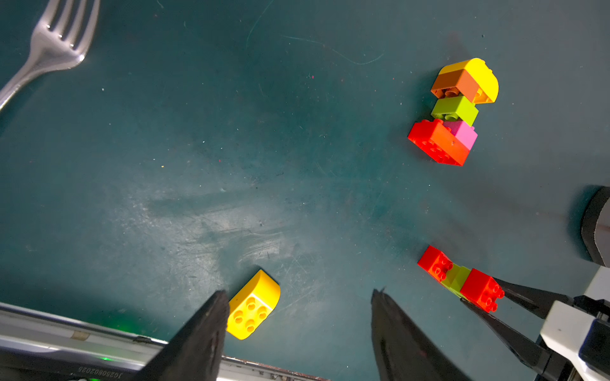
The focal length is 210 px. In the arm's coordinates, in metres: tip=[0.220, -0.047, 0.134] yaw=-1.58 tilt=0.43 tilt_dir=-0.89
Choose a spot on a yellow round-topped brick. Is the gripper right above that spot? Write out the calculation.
Yellow round-topped brick: at (255, 300)
Going straight down, the gripper lands at: (259, 213)
Offset right in the image ~ -0.010 m
Offset up in the image ~ -0.074 m
Image right, in the arm's axes = (cos(yaw), sin(yaw)) = (cos(-1.58), sin(-1.58)) = (-0.009, -1.000)
Image up, in the arm's axes = (-sin(yaw), cos(yaw)) = (1.000, -0.009)
Move = offset right * image right + offset up * image up = -0.010 * (-0.009, -1.000) + (-0.074) * (1.000, -0.009) = (-0.074, 0.011) m
Goal = tip + move = (0.220, -0.047) + (-0.074, 0.011) = (0.146, -0.036) m
Distance to move = sqrt((-0.074)**2 + 0.011**2) = 0.075 m
Lined up (within 0.02 m)? 0.075 >= 0.02, so no
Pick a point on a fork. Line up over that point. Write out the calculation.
Fork: at (56, 49)
Going straight down, the gripper lands at: (259, 213)
Offset right in the image ~ -0.131 m
Offset up in the image ~ 0.124 m
Image right, in the arm's axes = (cos(yaw), sin(yaw)) = (cos(-1.58), sin(-1.58)) = (-0.009, -1.000)
Image up, in the arm's axes = (-sin(yaw), cos(yaw)) = (1.000, -0.009)
Move = offset right * image right + offset up * image up = -0.131 * (-0.009, -1.000) + 0.124 * (1.000, -0.009) = (0.125, 0.130) m
Goal = tip + move = (0.220, -0.047) + (0.125, 0.130) = (0.345, 0.083) m
Distance to move = sqrt(0.125**2 + 0.130**2) = 0.180 m
Already lined up (within 0.02 m)? 0.180 >= 0.02, so no
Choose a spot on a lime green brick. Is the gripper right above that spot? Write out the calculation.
Lime green brick: at (452, 109)
Going straight down, the gripper lands at: (259, 213)
Offset right in the image ~ 0.199 m
Offset up in the image ~ 0.097 m
Image right, in the arm's axes = (cos(yaw), sin(yaw)) = (cos(-1.58), sin(-1.58)) = (-0.009, -1.000)
Image up, in the arm's axes = (-sin(yaw), cos(yaw)) = (1.000, -0.009)
Move = offset right * image right + offset up * image up = 0.199 * (-0.009, -1.000) + 0.097 * (1.000, -0.009) = (0.095, -0.200) m
Goal = tip + move = (0.220, -0.047) + (0.095, -0.200) = (0.315, -0.247) m
Distance to move = sqrt(0.095**2 + (-0.200)**2) = 0.221 m
Lined up (within 0.02 m)? 0.221 >= 0.02, so no
